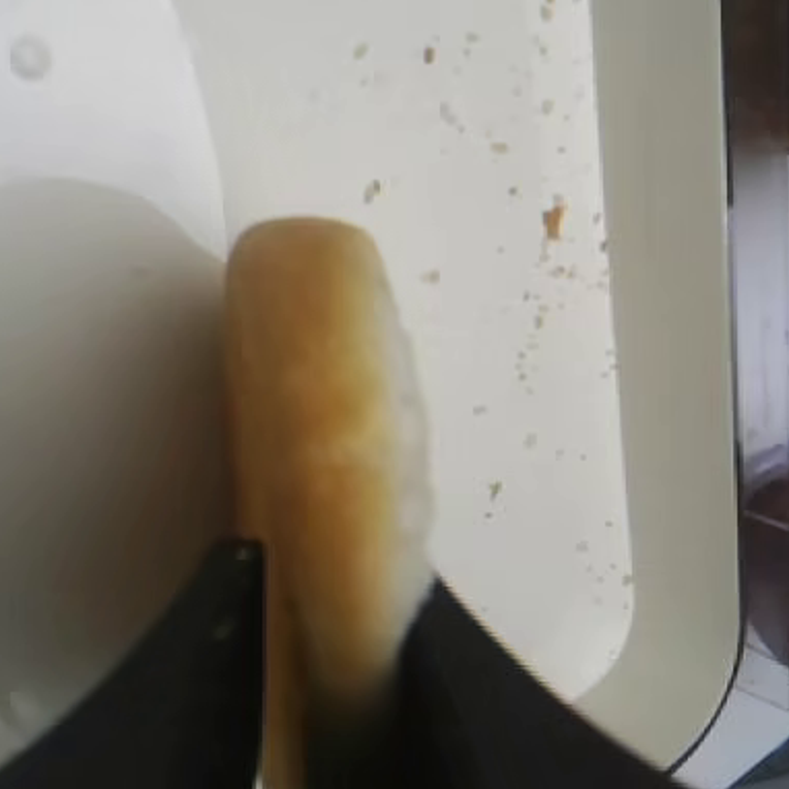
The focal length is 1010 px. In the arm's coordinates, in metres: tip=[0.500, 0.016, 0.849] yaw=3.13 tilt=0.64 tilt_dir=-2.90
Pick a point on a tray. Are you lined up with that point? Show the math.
Tray: pixel (659, 345)
Where the gripper would land if lowered vertically: (111, 490)
Offset right in the image ≈ 0.123 m
Offset up in the image ≈ 0.011 m
Image right, in the arm's axes = (cos(yaw), sin(yaw)) = (cos(3.13), sin(3.13)) = (-1.000, 0.012)
Image up, in the arm's axes = (-sin(yaw), cos(yaw)) = (-0.012, -1.000)
Move = offset right * image right + offset up * image up = 0.123 * (-1.000, 0.012) + 0.011 * (-0.012, -1.000) = (-0.123, -0.010) m
Target = tip + move = (0.500, 0.016) + (-0.123, -0.010) = (0.377, 0.006) m
Distance to move = sqrt((-0.123)^2 + (-0.010)^2) = 0.123 m
Lined up (within 0.02 m)? 0.123 >= 0.02, so no
